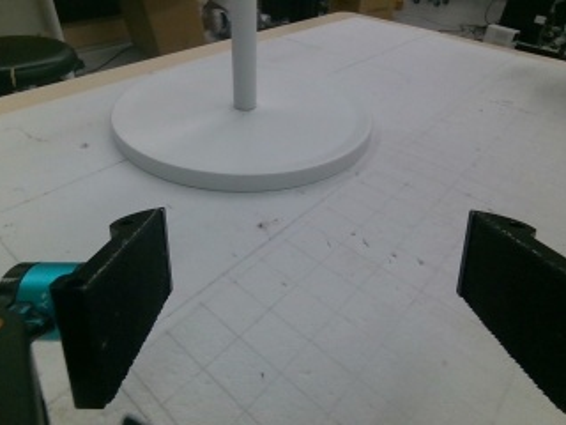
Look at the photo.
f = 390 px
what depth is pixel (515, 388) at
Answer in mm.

153

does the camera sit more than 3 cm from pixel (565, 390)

yes

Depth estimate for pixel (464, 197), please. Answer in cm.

25.2

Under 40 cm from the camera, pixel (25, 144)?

yes

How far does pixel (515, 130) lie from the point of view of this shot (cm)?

33.4

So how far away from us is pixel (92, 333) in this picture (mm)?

66

